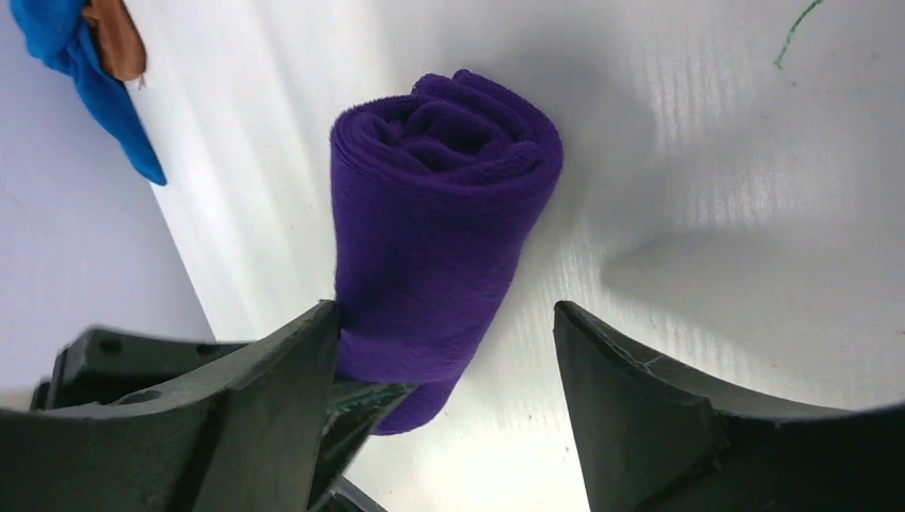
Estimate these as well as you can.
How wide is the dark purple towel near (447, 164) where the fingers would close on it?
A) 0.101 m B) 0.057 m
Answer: B) 0.057 m
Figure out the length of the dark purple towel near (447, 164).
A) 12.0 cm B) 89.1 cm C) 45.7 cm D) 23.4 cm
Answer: A) 12.0 cm
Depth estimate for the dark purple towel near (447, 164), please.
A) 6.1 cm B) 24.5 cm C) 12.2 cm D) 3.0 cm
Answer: C) 12.2 cm
